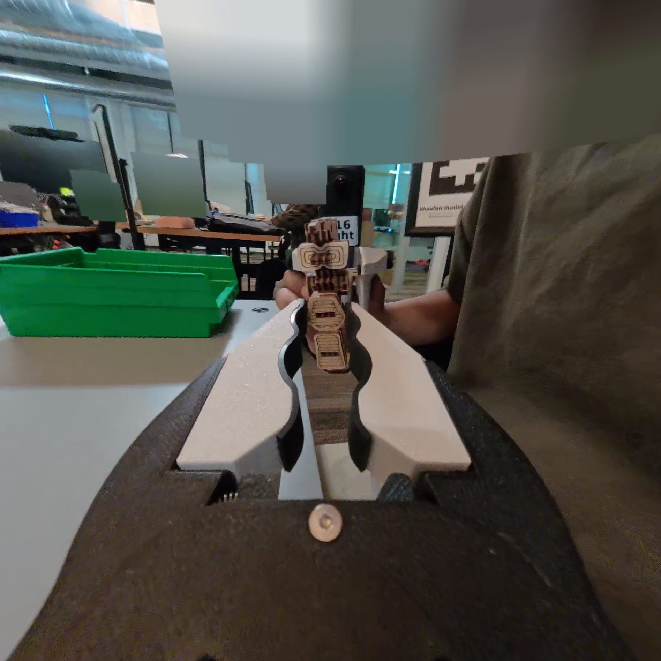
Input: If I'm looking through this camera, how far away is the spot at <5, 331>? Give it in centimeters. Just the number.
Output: 41.1
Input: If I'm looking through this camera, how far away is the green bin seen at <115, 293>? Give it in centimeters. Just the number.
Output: 38.8
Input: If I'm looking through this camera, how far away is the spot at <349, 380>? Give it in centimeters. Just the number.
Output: 70.4
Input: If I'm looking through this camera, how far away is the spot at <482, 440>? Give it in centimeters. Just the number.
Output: 6.9
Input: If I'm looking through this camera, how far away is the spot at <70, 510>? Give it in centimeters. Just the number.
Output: 17.8
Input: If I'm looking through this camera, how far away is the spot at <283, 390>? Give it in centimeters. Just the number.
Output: 8.2
